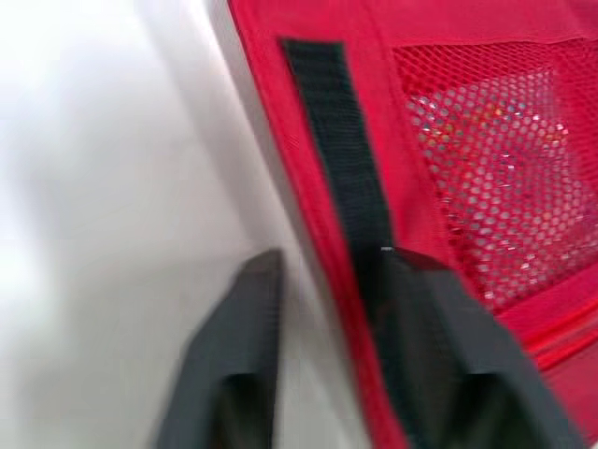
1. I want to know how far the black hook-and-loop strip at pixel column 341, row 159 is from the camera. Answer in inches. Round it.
4 in.
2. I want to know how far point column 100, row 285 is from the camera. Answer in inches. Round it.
3 in.
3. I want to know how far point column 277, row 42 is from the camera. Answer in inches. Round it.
4 in.
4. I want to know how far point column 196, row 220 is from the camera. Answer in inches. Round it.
4 in.
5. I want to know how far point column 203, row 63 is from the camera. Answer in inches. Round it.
4 in.
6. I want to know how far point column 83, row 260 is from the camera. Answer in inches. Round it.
3 in.
